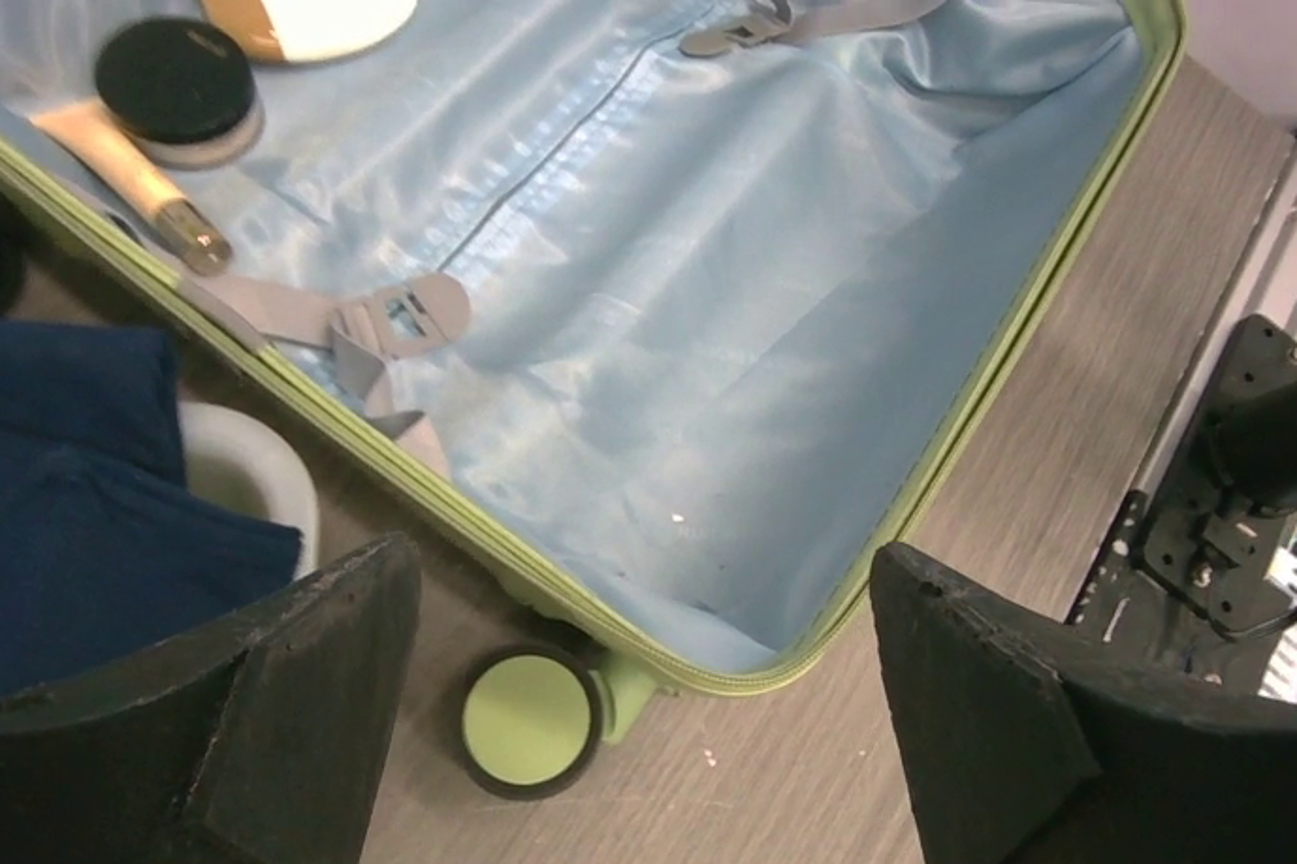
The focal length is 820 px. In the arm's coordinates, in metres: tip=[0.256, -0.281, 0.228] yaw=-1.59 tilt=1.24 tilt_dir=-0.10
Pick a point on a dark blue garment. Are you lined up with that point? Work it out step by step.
Dark blue garment: at (49, 556)
Going straight down, the gripper lands at: (546, 659)
Error right in the picture ≈ -0.138 m
Error up in the picture ≈ 0.014 m
Picture right, in the arm's axes = (cos(yaw), sin(yaw)) = (cos(-1.59), sin(-1.59)) = (-0.019, -1.000)
Picture up, in the arm's axes = (-sin(yaw), cos(yaw)) = (1.000, -0.019)
Move = error right × picture right + error up × picture up = -0.138 × (-0.019, -1.000) + 0.014 × (1.000, -0.019) = (0.017, 0.138) m
Goal = tip + move = (0.256, -0.281) + (0.017, 0.138) = (0.273, -0.143) m
Distance to move = √(0.017² + 0.138²) = 0.139 m
Lined up (within 0.02 m)? 0.139 ≥ 0.02, so no
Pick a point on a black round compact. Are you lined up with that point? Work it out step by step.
Black round compact: at (177, 89)
Going straight down, the gripper lands at: (546, 659)
Error right in the picture ≈ -0.169 m
Error up in the picture ≈ 0.236 m
Picture right, in the arm's axes = (cos(yaw), sin(yaw)) = (cos(-1.59), sin(-1.59)) = (-0.019, -1.000)
Picture up, in the arm's axes = (-sin(yaw), cos(yaw)) = (1.000, -0.019)
Move = error right × picture right + error up × picture up = -0.169 × (-0.019, -1.000) + 0.236 × (1.000, -0.019) = (0.239, 0.165) m
Goal = tip + move = (0.256, -0.281) + (0.239, 0.165) = (0.495, -0.116) m
Distance to move = √(0.239² + 0.165²) = 0.290 m
Lined up (within 0.02 m)? 0.290 ≥ 0.02, so no
